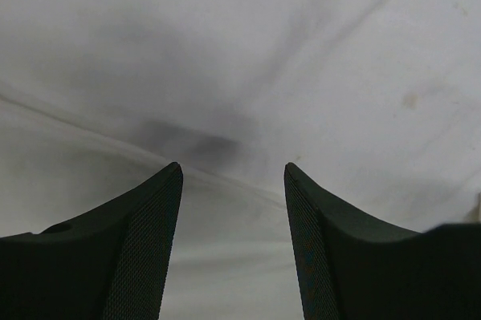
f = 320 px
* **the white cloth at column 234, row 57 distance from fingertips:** 55 millimetres.
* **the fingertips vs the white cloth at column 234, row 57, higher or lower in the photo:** Lower.
